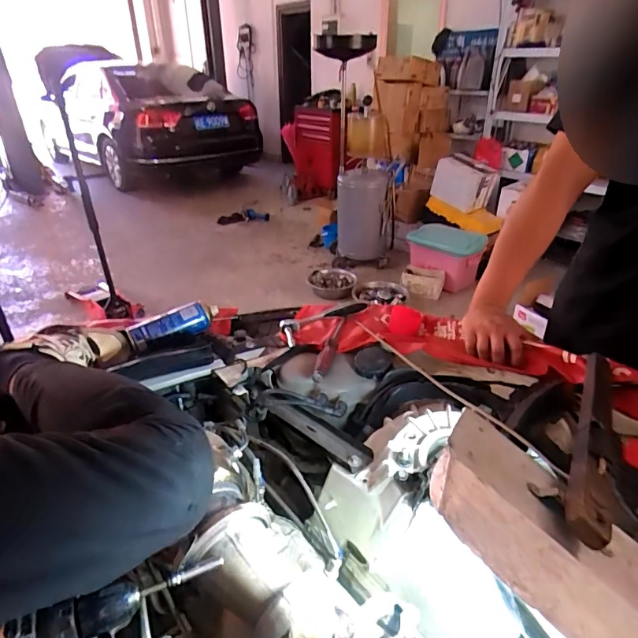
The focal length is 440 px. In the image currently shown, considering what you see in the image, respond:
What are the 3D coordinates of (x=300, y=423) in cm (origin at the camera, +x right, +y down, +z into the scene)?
(-3.2, 18.1, 77.1)

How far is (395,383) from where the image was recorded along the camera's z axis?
75.9 centimetres

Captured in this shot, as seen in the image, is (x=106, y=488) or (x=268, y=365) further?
(x=268, y=365)

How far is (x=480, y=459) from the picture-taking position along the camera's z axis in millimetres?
398

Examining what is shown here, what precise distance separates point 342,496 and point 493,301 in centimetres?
57.0

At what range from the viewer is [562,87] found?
901mm

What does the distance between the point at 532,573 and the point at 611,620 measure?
61 millimetres

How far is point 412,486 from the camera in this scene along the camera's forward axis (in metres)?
0.53

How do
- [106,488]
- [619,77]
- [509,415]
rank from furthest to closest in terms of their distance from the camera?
1. [619,77]
2. [509,415]
3. [106,488]

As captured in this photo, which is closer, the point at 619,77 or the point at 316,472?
the point at 316,472

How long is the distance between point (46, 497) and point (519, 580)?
1.275 ft

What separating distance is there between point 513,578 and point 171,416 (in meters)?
0.36

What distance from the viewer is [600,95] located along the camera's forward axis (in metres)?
0.90

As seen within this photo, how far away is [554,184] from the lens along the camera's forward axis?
2.715 feet

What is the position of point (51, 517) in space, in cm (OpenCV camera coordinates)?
(-22.0, 16.4, 36.7)

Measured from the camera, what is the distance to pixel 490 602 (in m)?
0.53

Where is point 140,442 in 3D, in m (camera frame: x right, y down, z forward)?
(-0.172, 0.119, 0.430)

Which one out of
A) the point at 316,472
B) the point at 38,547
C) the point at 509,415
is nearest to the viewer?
the point at 38,547

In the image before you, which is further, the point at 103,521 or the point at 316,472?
the point at 316,472

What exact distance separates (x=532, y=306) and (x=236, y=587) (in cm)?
262.7

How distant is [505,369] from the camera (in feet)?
2.56

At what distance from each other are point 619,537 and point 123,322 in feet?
2.97

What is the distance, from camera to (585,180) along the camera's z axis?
81.1cm
